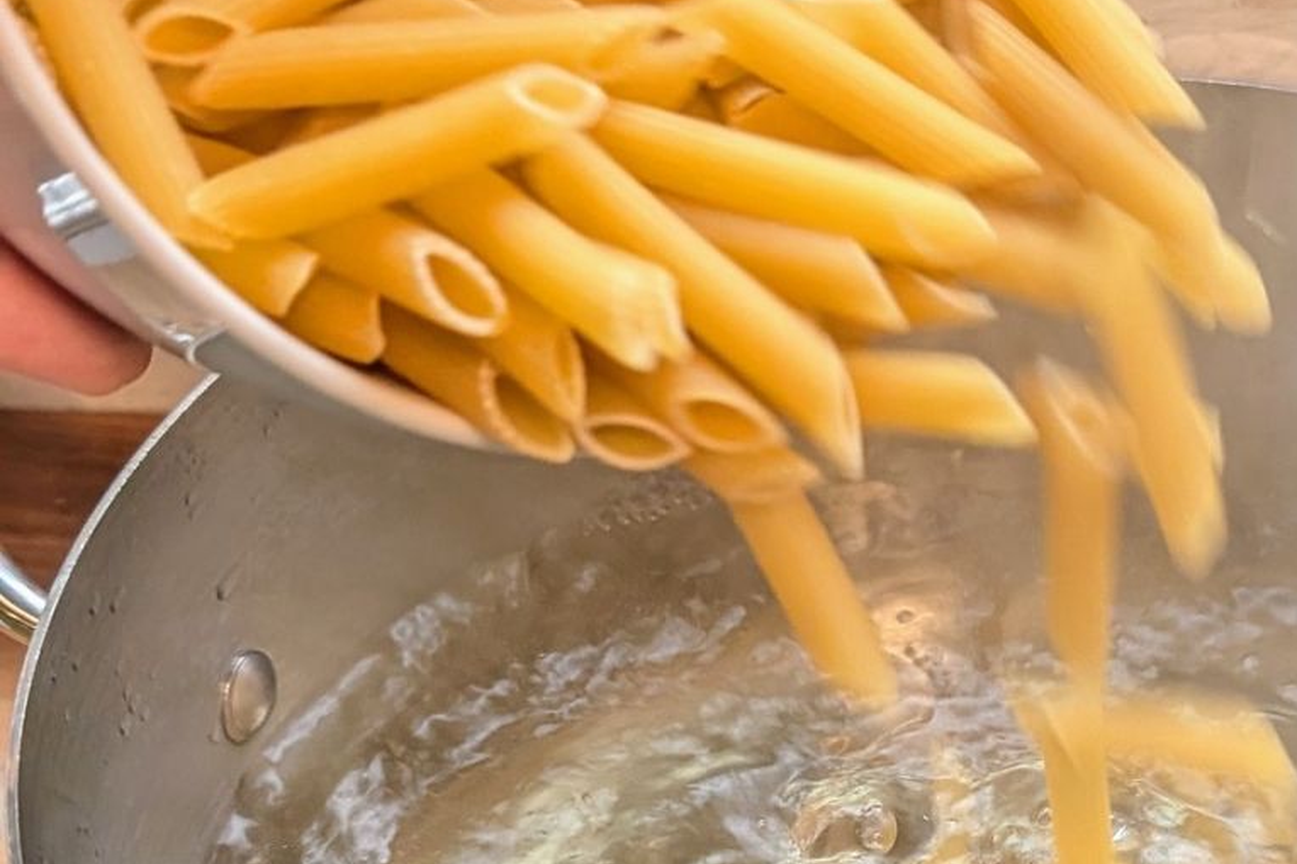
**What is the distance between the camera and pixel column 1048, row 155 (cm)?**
39.9

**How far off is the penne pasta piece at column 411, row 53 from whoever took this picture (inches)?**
14.5

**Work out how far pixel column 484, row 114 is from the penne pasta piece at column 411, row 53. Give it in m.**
0.014

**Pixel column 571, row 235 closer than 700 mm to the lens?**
Yes

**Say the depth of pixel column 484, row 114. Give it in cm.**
36.2

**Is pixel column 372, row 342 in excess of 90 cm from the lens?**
No

